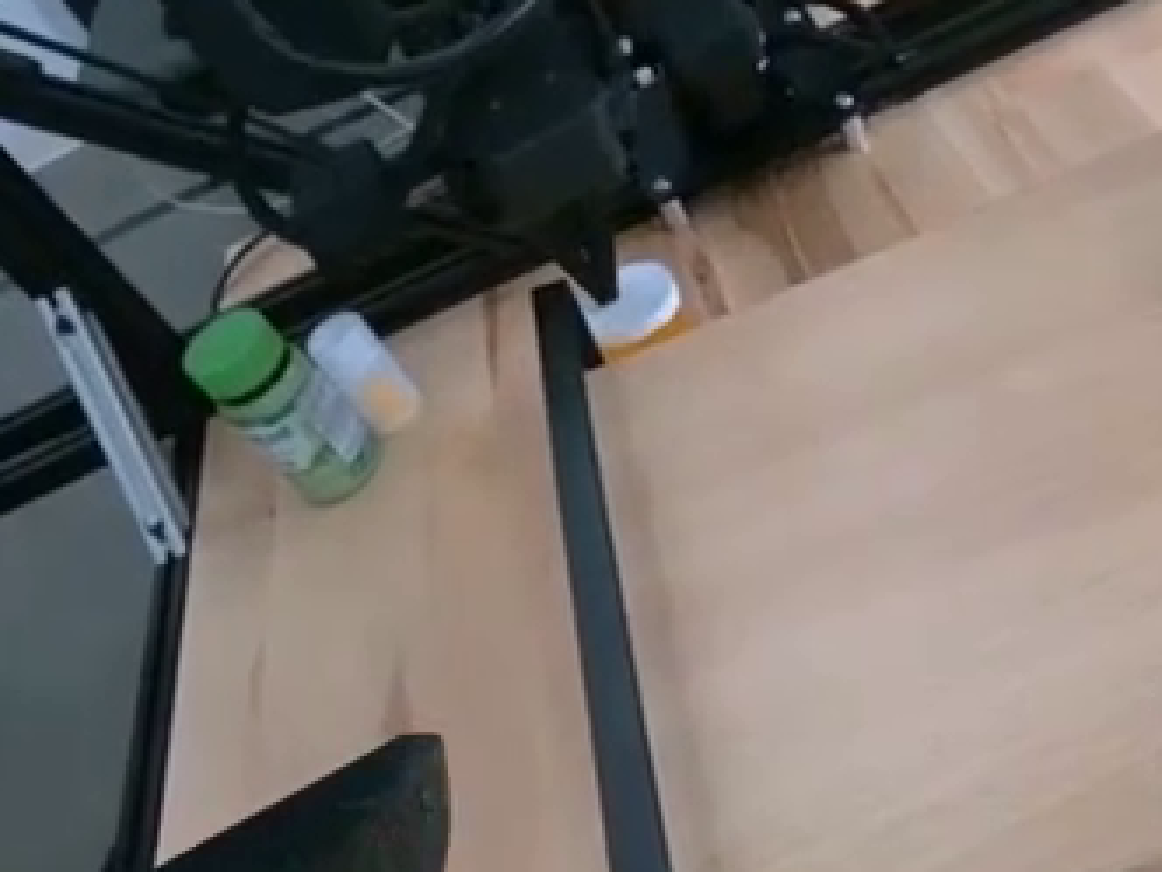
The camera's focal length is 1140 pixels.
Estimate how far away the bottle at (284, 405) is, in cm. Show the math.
Real span ≈ 10.3 cm
Opposite edges: (205, 326), (361, 482)
Apparent span = √((361 − 205)² + (482 − 326)²) = 221 px
Distance = focal length × real span / apparent span = 1140 × 10.3 / 221 = 53.1 cm
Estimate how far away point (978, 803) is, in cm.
22.5
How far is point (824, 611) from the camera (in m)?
0.263
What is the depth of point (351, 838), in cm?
8.1
